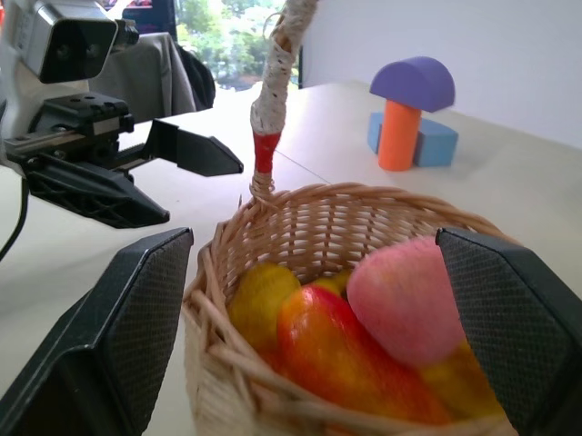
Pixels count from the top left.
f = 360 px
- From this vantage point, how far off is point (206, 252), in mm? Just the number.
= 192
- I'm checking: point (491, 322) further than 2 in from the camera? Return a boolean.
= true
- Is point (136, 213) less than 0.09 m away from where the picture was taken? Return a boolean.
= false
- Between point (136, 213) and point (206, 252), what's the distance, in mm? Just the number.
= 47
